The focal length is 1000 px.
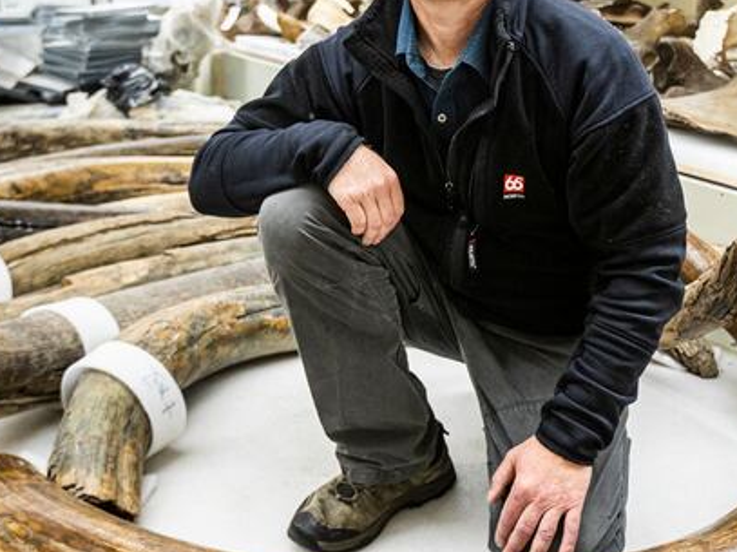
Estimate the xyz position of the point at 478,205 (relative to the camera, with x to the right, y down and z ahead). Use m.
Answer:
(0.18, -0.12, 1.64)

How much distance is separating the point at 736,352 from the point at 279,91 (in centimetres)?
142

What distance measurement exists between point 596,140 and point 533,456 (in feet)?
1.56

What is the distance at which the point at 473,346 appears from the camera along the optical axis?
181 centimetres

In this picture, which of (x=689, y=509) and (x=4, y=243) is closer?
(x=689, y=509)

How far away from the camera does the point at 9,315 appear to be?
2.37 meters

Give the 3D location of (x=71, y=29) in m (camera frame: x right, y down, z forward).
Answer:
(-1.58, -1.32, 5.32)

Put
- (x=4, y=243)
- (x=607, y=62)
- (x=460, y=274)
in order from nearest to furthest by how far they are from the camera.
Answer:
(x=607, y=62)
(x=460, y=274)
(x=4, y=243)

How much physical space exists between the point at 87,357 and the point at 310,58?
77 cm

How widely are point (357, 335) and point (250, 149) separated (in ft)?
1.23

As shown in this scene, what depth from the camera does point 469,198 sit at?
1656mm

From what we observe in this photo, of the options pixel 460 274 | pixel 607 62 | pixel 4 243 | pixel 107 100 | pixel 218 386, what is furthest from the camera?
pixel 107 100

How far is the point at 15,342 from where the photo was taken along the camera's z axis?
206cm

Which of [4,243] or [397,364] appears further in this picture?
[4,243]

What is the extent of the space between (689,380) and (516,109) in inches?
45.2

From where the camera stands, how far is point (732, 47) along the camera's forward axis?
11.6ft

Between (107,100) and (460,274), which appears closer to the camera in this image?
(460,274)

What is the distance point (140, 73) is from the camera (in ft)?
16.6

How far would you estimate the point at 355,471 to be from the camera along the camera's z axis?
182cm

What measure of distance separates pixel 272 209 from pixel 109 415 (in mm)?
548

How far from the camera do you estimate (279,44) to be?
5102 millimetres

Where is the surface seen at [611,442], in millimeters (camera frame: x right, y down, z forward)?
(377, 257, 1554)

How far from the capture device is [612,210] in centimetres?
148
